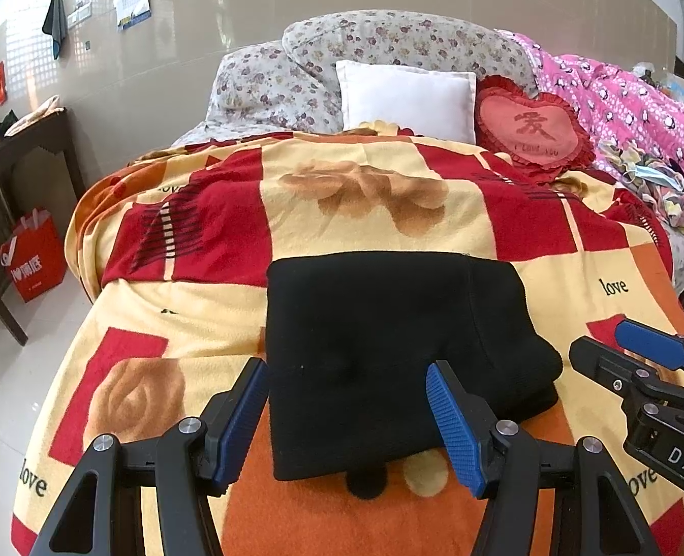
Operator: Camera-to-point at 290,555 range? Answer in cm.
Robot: 13.1
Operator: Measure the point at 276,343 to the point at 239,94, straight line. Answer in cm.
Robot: 89.5
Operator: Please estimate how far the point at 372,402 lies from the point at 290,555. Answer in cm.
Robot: 11.3
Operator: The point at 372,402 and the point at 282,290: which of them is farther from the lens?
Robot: point at 282,290
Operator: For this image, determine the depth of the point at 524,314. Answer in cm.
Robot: 21.4
